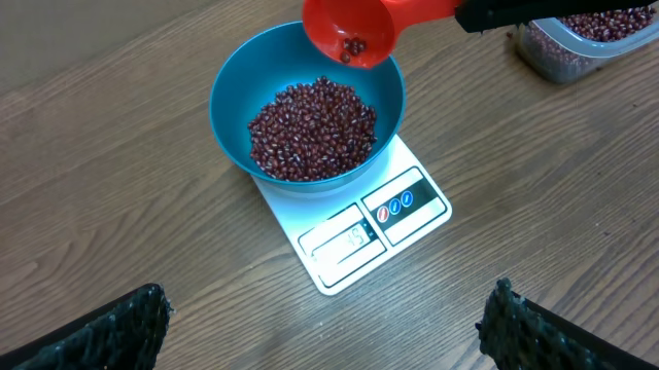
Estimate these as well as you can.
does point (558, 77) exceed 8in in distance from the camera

yes

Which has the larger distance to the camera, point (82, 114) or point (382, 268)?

point (82, 114)

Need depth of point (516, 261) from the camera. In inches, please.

12.6in

